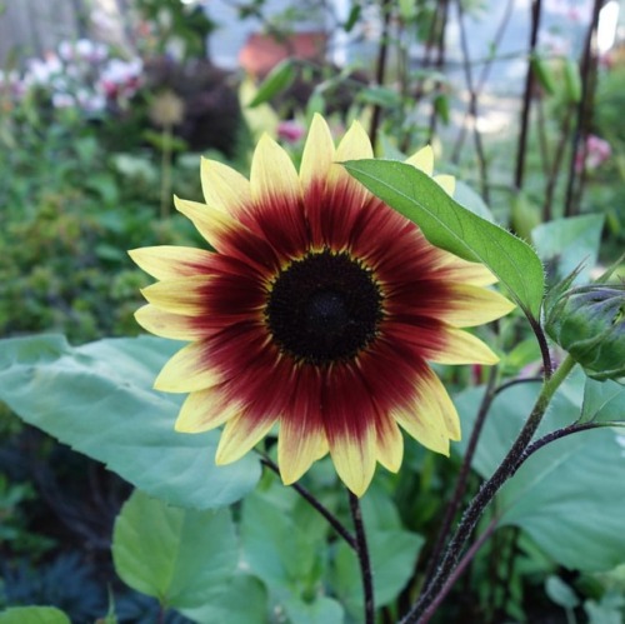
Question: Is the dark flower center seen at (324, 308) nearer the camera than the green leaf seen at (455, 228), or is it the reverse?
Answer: Looks like the green leaf.

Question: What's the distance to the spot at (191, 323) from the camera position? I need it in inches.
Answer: The depth is 15.0 inches.

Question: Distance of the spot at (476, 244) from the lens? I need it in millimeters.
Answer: Looks like 340 millimeters.

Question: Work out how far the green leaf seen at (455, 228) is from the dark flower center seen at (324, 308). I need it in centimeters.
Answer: roughly 7.8 centimeters

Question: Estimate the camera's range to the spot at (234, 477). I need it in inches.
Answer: Looks like 16.6 inches.

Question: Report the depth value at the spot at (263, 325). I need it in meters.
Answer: It's 0.406 meters away.

